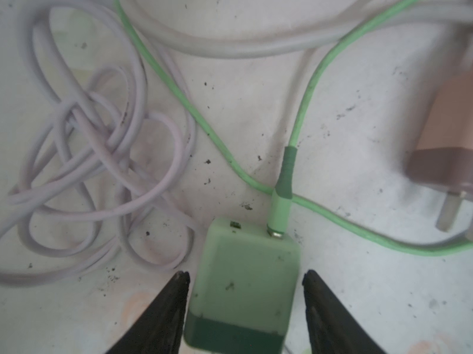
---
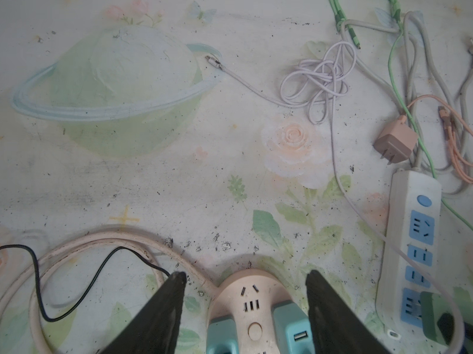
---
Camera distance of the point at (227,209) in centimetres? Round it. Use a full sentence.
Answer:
Along the camera's viewing axis, the point at (227,209) is 26 cm out.
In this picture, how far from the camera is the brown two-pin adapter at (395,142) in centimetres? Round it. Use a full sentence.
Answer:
The brown two-pin adapter at (395,142) has a depth from the camera of 27 cm.
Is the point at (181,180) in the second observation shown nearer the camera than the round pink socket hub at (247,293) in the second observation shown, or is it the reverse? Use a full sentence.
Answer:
Comparing how far the point at (181,180) in the second observation shown and the round pink socket hub at (247,293) in the second observation shown are from the camera, the nearer is the round pink socket hub at (247,293) in the second observation shown.
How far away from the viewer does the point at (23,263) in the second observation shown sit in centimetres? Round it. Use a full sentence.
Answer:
The point at (23,263) in the second observation shown has a depth from the camera of 23 cm.
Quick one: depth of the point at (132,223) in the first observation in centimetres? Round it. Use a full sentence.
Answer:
The distance from the camera to the point at (132,223) in the first observation is 12 cm.
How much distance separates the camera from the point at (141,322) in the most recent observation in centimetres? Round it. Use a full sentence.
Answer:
The photo places the point at (141,322) in the most recent observation at a depth of 7 cm.
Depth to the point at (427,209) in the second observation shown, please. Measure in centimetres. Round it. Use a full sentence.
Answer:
The range from the camera to the point at (427,209) in the second observation shown is 25 cm.
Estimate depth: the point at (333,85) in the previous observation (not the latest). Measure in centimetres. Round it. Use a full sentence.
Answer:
Seen from the camera, the point at (333,85) in the previous observation (not the latest) lies at a depth of 9 cm.
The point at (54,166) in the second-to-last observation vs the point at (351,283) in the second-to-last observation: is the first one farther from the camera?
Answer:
yes
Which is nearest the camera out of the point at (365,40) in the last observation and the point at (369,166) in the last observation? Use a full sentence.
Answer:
Comparing the point at (365,40) in the last observation and the point at (369,166) in the last observation, the smaller distance from the camera belongs to the point at (369,166) in the last observation.
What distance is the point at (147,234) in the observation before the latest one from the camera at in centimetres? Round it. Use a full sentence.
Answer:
The camera depth at the point at (147,234) in the observation before the latest one is 12 cm.
